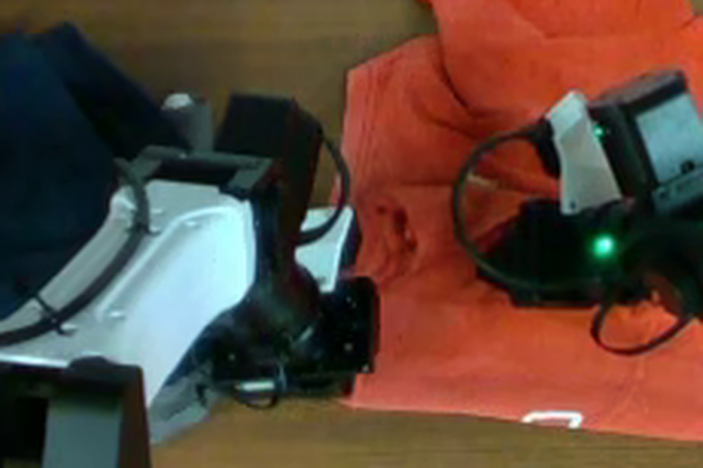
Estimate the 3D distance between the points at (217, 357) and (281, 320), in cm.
9.0
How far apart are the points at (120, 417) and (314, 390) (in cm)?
36.6
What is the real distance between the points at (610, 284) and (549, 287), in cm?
3.7
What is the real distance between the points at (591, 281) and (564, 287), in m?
0.02
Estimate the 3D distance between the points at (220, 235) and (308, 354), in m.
0.19
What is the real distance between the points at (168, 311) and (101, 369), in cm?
8.6
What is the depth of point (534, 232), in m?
0.84
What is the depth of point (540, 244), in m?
0.84
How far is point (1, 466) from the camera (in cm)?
53.9
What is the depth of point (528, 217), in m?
0.85
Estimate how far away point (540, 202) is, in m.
0.85
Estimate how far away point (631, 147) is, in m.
0.78
